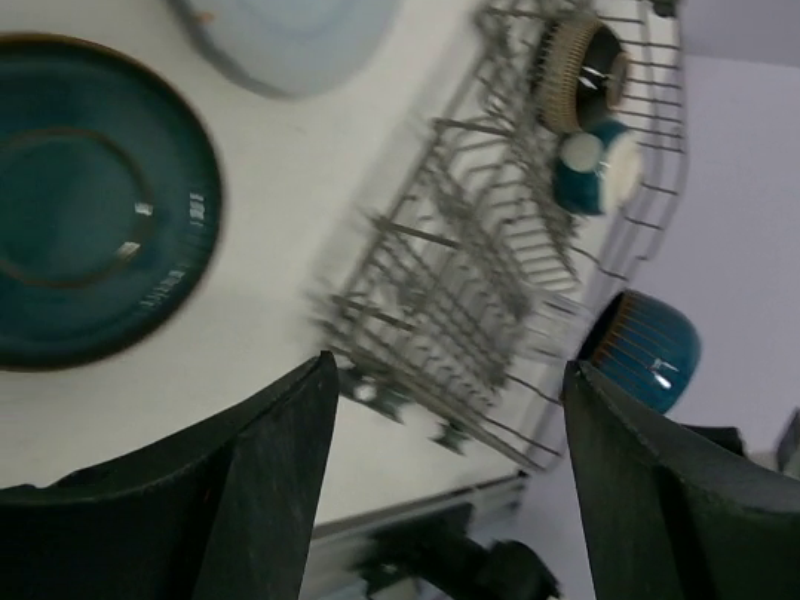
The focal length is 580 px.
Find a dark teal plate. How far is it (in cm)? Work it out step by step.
Location: (110, 175)
Opposite edges: (111, 51), (111, 354)
Size in pixels = 354 - 51 = 303 px
Physical size ≈ 13.6 cm
Distance from the camera = focal length × physical size / size in pixels = 580 × 13.6 / 303 = 26.0 cm
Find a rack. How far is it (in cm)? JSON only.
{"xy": [431, 317], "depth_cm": 51.9}
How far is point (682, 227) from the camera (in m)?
0.87
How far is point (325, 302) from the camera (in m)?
0.41
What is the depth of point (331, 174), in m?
0.37
